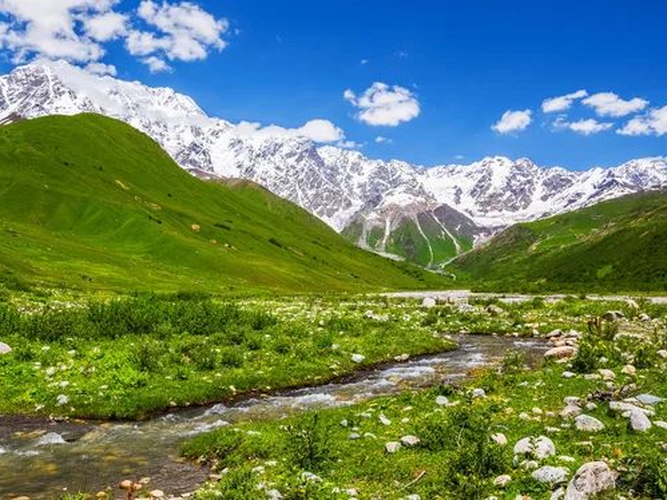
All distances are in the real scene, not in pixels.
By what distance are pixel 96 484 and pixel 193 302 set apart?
74.7ft

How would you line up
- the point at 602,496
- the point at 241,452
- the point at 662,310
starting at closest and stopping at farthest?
the point at 602,496
the point at 241,452
the point at 662,310

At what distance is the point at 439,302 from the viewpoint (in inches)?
2179

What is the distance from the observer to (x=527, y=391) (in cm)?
1655

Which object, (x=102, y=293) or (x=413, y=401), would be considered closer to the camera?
(x=413, y=401)

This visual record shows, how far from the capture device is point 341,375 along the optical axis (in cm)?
2242

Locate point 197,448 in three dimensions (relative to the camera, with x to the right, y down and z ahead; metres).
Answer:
(-3.52, 5.13, 12.99)

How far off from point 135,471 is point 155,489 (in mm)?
1527

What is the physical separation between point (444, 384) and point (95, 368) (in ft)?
42.9

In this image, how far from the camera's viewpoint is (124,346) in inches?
868

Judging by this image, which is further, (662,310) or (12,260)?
(12,260)

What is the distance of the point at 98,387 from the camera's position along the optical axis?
17.6 metres

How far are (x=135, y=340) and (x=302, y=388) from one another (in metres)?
8.81

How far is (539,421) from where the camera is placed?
42.9ft

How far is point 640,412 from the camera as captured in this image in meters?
12.1

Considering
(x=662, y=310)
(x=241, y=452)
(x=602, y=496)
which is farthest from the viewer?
(x=662, y=310)

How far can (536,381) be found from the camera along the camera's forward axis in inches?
702

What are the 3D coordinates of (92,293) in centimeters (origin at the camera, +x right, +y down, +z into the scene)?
(-2565, 465, 5366)

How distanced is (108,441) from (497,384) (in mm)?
12595

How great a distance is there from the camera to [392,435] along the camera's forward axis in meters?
13.0

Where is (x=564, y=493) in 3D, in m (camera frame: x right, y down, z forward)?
(3.85, 4.06, 8.36)

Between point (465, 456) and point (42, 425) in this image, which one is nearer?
point (465, 456)

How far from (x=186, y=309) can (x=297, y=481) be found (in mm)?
20987
